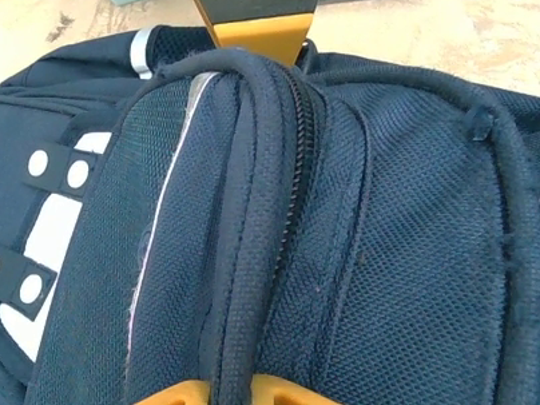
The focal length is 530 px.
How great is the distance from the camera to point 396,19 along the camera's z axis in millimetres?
331

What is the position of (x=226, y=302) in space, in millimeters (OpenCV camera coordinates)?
(-7, 16, 85)

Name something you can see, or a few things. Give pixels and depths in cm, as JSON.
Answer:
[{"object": "large navy-blue fabric backpack", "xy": [361, 269], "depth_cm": 10.7}]

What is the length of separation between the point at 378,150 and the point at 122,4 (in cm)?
37.3

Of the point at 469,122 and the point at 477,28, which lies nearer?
the point at 469,122

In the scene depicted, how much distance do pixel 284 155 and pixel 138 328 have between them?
0.151 feet

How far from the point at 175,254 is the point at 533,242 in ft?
0.233

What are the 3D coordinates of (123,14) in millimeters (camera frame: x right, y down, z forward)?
(-120, -154, 422)

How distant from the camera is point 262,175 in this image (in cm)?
9.5

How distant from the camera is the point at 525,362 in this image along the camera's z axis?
9.7 centimetres

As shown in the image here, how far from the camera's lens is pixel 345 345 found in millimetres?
102

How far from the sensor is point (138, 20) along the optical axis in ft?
1.354

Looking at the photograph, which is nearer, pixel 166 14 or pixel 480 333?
pixel 480 333

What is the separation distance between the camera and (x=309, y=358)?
0.328 ft

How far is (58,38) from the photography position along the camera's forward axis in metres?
0.436

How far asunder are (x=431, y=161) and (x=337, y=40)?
238 mm

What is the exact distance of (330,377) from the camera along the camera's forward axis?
0.100 m

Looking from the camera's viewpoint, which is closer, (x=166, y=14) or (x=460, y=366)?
(x=460, y=366)
